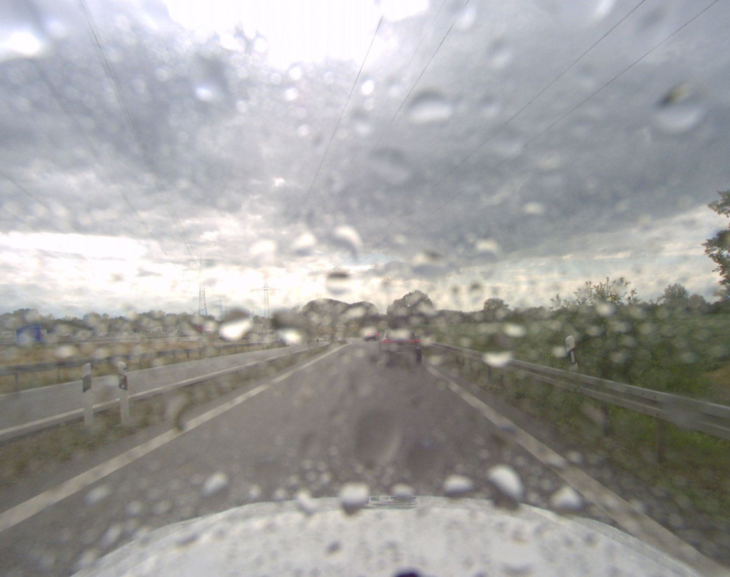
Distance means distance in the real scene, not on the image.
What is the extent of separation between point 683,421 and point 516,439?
77.4 inches

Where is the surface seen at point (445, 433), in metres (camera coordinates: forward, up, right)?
(6.18, -2.02, 1.13)

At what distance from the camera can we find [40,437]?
6.78 m

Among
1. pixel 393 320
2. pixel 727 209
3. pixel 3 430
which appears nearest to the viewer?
pixel 3 430

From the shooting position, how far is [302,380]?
43.1 feet

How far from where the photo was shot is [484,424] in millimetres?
6791

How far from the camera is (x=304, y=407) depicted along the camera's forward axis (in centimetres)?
854

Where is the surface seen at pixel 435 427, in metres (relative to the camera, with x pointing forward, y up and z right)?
(6.66, -2.09, 1.07)

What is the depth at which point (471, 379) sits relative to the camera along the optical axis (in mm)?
12569

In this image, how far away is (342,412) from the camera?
7.96 meters

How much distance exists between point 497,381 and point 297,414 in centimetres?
680

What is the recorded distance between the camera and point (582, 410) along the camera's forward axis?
7047mm

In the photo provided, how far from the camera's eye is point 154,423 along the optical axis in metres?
7.51

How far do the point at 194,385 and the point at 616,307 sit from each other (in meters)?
12.2

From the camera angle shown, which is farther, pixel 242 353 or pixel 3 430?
pixel 242 353

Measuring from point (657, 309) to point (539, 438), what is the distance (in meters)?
9.20

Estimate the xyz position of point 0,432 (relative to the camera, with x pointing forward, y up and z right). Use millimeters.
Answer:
(7042, -2256, -5737)

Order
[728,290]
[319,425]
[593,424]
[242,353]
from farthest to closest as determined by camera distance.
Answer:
[728,290]
[242,353]
[319,425]
[593,424]

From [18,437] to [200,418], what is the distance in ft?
8.29

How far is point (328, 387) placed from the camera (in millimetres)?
11423

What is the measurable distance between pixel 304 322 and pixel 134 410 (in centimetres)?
2495

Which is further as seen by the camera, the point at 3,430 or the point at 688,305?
the point at 688,305

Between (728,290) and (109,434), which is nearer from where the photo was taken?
(109,434)
